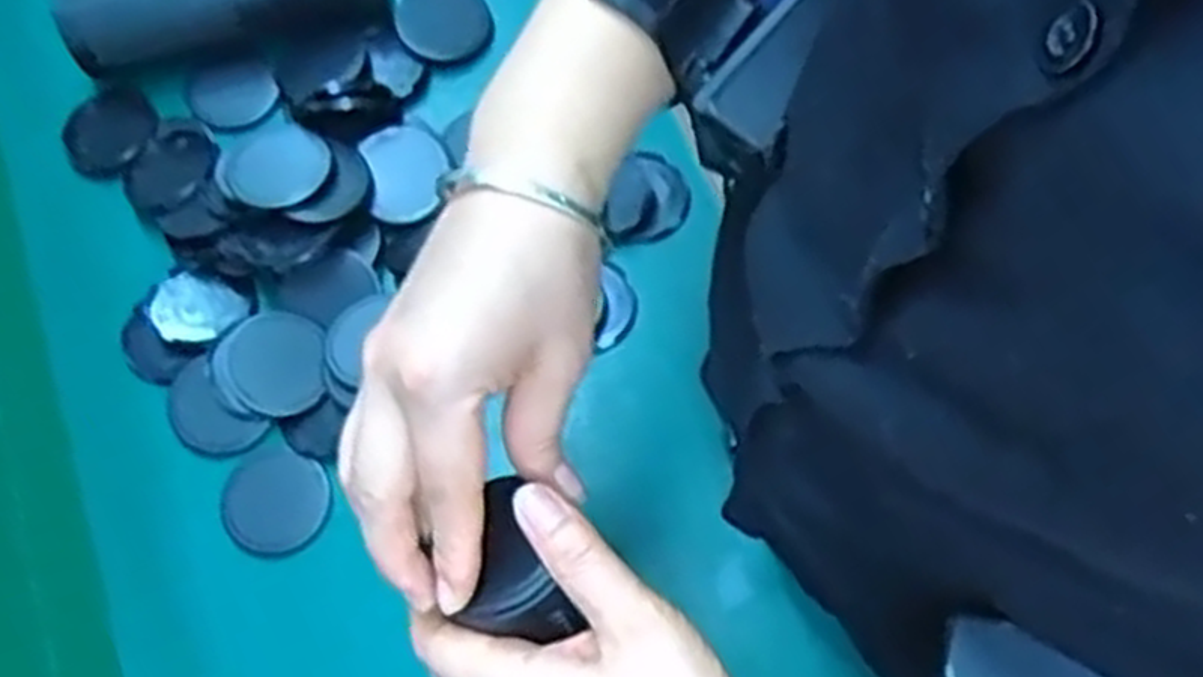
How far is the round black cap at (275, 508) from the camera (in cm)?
55.5
